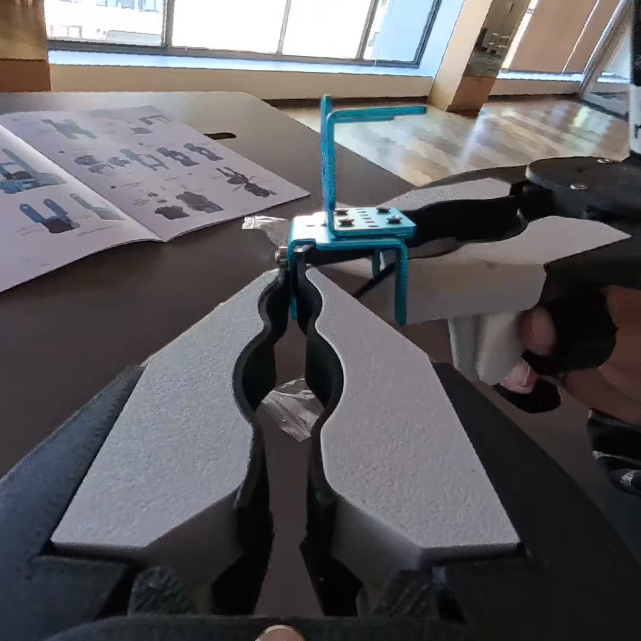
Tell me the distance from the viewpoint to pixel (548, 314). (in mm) Roughly 183 mm
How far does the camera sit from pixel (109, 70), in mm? Roughly 3181 mm
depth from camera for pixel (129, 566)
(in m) Roughly 0.062 m
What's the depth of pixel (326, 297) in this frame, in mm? Roughly 116 mm
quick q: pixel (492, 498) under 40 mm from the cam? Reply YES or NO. NO
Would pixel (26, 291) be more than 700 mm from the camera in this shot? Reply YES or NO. NO
